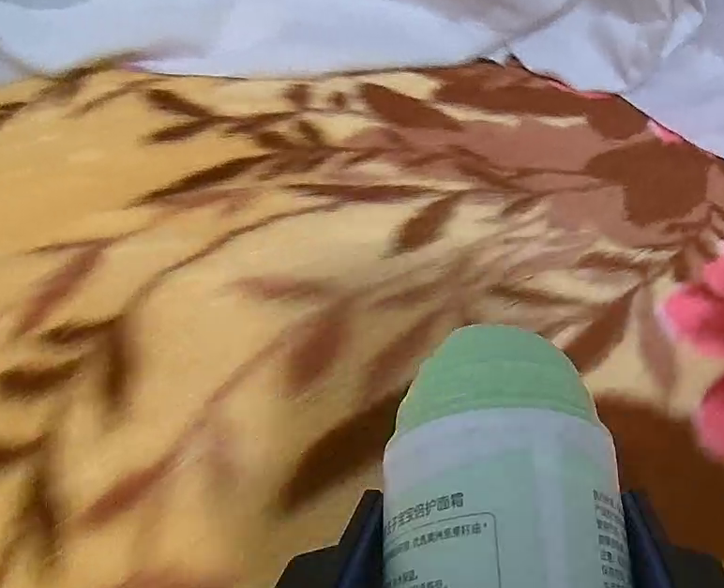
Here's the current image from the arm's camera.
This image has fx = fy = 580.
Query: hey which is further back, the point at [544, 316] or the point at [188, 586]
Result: the point at [544, 316]
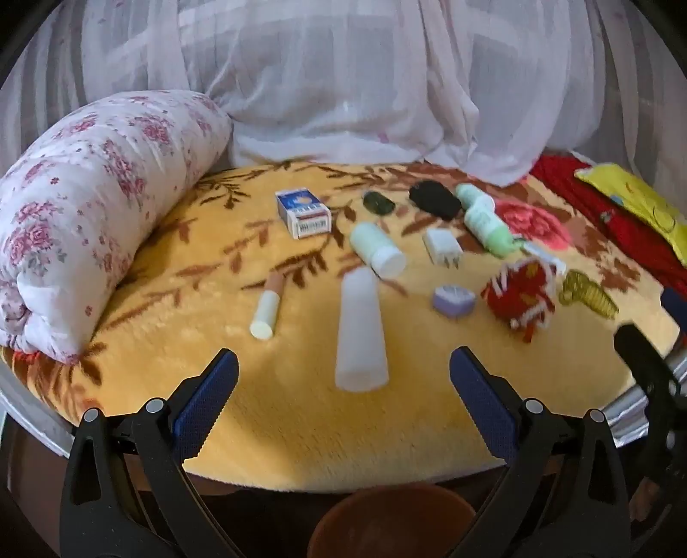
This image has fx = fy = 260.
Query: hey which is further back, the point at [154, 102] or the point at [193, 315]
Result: the point at [154, 102]
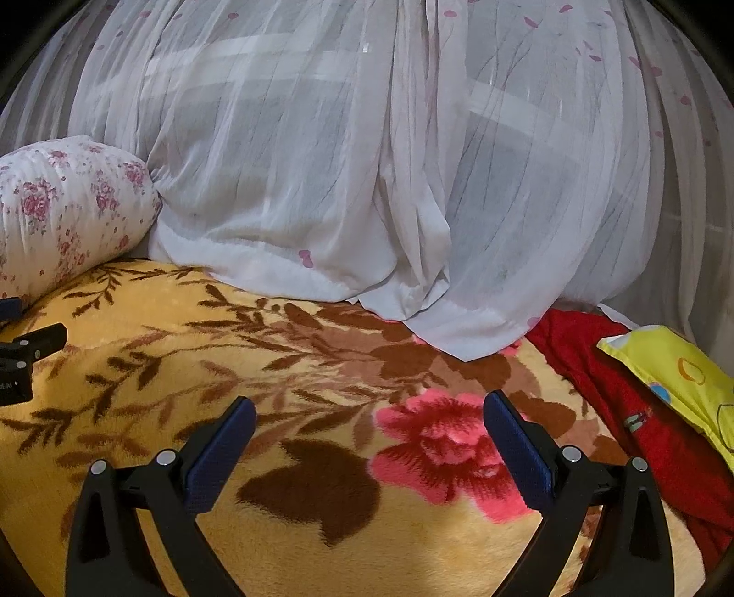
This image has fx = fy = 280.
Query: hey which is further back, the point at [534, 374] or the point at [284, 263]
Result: the point at [284, 263]
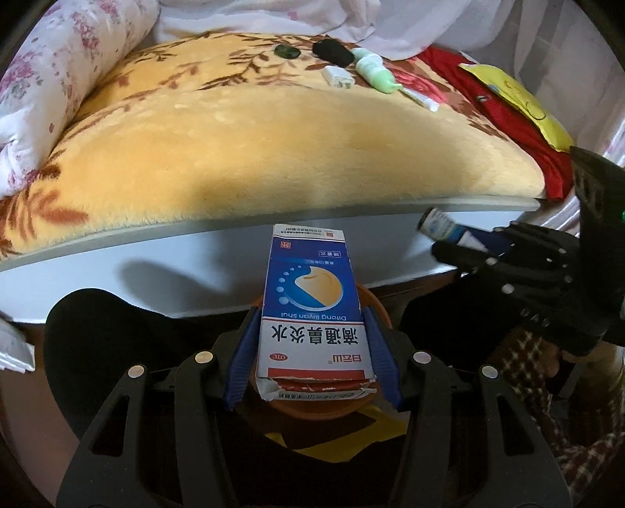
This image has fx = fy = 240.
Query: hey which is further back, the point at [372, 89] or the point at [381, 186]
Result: the point at [372, 89]
